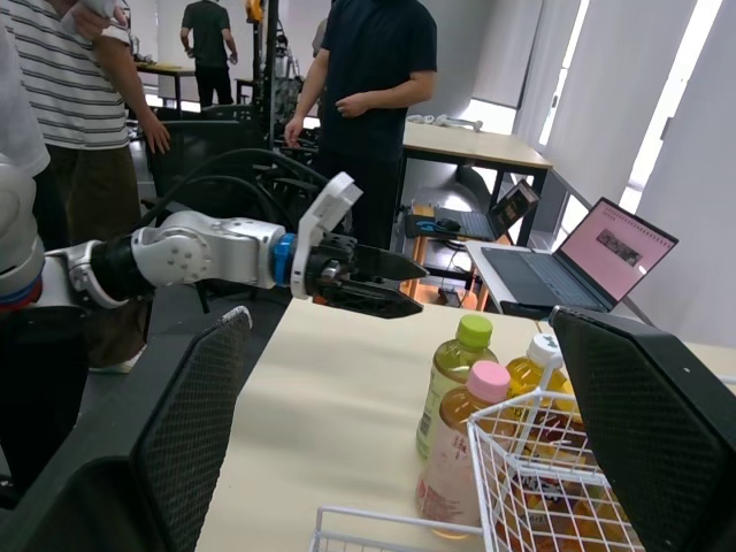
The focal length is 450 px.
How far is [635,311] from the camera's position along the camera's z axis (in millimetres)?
1228

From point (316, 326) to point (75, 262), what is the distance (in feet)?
1.066

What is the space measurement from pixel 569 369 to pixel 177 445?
7.7cm

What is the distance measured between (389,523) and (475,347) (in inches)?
6.59

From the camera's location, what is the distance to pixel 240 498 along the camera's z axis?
388mm

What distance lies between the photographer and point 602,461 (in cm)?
8.5

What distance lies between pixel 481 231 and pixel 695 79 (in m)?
0.774

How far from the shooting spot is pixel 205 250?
37.6 centimetres

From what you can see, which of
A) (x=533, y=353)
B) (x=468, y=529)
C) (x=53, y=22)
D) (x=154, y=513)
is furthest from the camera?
(x=53, y=22)

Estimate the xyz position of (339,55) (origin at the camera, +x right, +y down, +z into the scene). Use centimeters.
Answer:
(-8.9, -66.9, 131.8)

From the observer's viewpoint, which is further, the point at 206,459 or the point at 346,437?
the point at 346,437

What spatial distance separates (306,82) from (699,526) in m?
1.597

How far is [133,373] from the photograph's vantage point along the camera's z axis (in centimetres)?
6.8

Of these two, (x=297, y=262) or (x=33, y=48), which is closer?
(x=297, y=262)

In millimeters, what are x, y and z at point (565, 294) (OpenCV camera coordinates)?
(474, 31, 1090)

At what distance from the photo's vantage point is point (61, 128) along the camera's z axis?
3.737 feet

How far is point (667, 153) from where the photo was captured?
1240 mm

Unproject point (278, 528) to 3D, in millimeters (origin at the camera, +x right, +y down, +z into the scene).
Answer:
(-75, 202, 369)

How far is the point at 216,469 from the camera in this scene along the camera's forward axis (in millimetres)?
82

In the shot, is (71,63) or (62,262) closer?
(62,262)

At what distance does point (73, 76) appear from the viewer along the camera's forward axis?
3.630 ft

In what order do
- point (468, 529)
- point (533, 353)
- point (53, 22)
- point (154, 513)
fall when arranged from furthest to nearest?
point (53, 22) → point (533, 353) → point (468, 529) → point (154, 513)

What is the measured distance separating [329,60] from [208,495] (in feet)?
4.869
